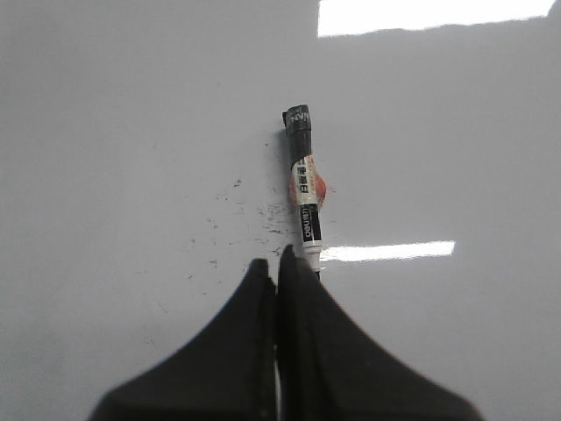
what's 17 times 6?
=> 17 times 6 is 102.
What's the length of the vector from the spot at (131, 132) to the spot at pixel (4, 240) in cm?
=> That's roughly 13.1 cm.
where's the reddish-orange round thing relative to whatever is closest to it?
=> It's partly hidden behind the marker, sticking out to its right.
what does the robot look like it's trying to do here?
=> probably pick up a marker
In this picture, how far from the camera is the spot at (131, 132) in cm?
=> It's about 36.5 cm away.
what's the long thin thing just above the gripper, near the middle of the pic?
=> a black and white marker
